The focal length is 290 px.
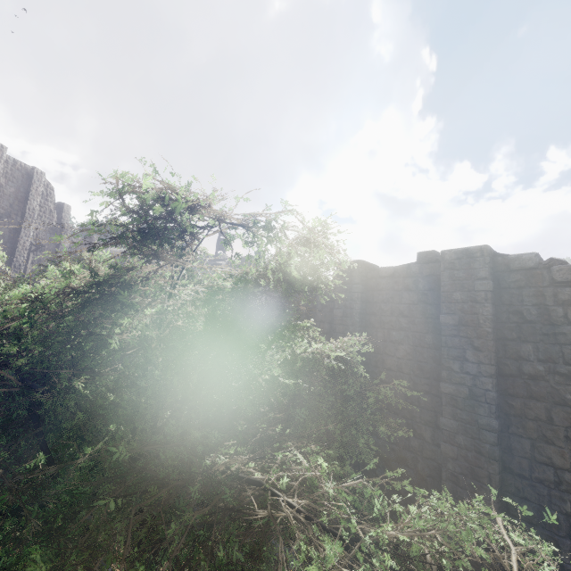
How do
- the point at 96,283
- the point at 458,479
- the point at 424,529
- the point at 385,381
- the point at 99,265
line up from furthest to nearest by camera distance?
the point at 99,265 > the point at 385,381 > the point at 458,479 > the point at 96,283 > the point at 424,529

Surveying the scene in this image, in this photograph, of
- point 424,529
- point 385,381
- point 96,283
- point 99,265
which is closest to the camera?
point 424,529

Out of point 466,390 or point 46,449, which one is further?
point 466,390

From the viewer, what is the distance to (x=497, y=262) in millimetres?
8195

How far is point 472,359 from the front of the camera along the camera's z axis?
26.0ft

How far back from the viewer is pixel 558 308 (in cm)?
707

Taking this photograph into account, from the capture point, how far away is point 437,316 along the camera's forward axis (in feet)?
30.2

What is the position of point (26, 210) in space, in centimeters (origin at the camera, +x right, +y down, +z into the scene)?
(-2621, -762, 2888)

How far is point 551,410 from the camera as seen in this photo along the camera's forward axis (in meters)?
6.86

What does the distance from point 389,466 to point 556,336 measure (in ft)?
20.7

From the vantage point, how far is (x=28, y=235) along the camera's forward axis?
1155 inches

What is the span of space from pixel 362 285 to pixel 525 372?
5515mm

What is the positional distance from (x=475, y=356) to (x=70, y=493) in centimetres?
894

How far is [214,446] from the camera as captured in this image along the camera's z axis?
311 centimetres

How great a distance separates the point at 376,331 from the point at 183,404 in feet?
27.2

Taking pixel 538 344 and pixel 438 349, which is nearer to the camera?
pixel 538 344

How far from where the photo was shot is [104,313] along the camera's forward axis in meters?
2.72

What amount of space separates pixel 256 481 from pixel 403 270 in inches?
357

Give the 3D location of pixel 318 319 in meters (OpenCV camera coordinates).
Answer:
(1.51, 1.59, 13.22)

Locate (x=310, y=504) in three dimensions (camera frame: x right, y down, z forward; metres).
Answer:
(0.22, 1.93, 2.52)

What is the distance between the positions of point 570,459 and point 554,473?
0.50 m

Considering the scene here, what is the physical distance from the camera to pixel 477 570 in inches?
280

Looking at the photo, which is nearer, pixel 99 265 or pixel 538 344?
pixel 538 344
